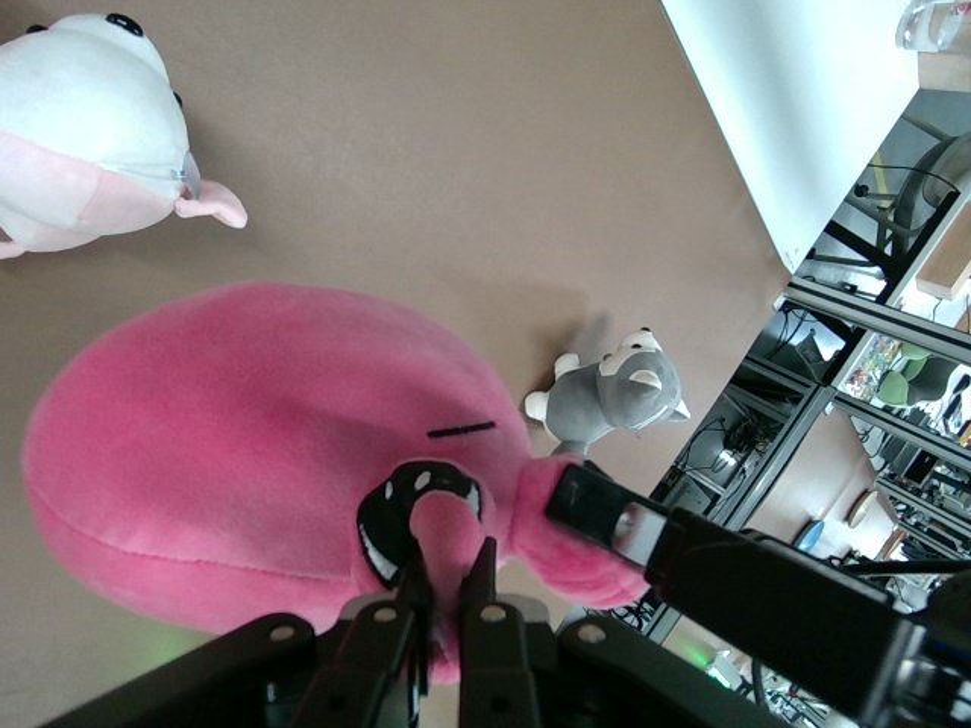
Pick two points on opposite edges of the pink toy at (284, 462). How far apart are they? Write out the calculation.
Actual size ≈ 16.2 cm
Endpoints: (35, 410), (543, 517)
Size in the image = sqrt((543 - 35)^2 + (517 - 410)^2) = 519 px
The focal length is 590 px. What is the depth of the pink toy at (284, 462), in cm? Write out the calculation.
Depth = focal length * actual size / size in the image = 590 * 16.2 / 519 = 18.4 cm
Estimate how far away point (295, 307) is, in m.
0.203
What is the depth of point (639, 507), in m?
0.193
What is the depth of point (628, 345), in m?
0.804
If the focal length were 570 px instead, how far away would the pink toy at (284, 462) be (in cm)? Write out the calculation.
Depth = focal length * actual size / size in the image = 570 * 16.2 / 519 = 17.8 cm
